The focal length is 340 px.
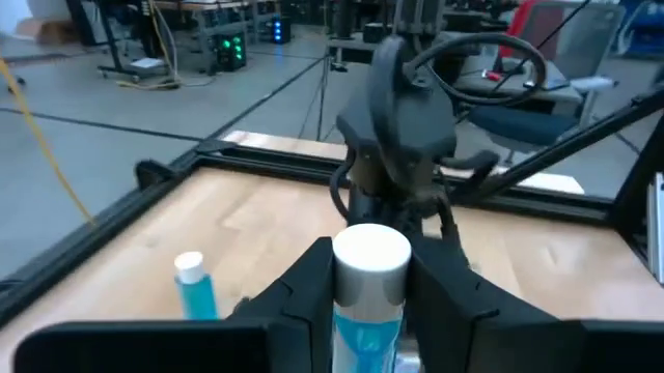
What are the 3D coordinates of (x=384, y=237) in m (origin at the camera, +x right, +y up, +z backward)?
(0.015, -0.014, -0.100)

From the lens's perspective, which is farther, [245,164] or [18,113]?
[18,113]

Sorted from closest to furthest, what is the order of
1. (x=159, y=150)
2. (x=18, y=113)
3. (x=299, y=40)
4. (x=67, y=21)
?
(x=159, y=150) → (x=18, y=113) → (x=67, y=21) → (x=299, y=40)

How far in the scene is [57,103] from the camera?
338.6cm

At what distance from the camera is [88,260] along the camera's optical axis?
16.39 inches

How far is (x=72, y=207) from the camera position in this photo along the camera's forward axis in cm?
193.0

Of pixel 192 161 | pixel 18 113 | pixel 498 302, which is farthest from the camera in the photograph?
pixel 18 113

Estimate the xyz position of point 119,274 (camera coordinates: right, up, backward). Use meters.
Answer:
(-0.258, -0.102, -0.401)

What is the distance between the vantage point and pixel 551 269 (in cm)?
44.1

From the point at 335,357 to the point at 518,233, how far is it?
48.5 centimetres

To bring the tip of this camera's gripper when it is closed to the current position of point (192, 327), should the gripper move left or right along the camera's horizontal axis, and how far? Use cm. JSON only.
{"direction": "left", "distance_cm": 2.5}

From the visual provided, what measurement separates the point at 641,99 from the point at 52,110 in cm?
423.7

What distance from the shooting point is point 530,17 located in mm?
2040

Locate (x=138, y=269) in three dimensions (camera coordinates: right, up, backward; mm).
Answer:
(-239, -98, -407)

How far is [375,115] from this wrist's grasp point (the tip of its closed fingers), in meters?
0.092

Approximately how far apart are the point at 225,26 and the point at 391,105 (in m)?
5.278

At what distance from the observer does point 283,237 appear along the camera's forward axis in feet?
1.552

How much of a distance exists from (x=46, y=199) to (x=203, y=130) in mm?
1281

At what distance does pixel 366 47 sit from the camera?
1.095m

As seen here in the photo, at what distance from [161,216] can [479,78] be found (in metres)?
1.008

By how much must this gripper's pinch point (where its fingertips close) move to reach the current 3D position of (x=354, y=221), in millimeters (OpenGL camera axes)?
(4, -4, -137)

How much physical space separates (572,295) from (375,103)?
391mm

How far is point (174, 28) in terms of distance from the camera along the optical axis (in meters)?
4.510

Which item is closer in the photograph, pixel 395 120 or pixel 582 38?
pixel 395 120

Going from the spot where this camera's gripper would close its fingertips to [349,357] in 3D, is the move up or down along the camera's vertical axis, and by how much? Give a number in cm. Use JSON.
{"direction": "down", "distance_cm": 3.4}

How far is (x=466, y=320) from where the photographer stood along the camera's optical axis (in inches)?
2.43
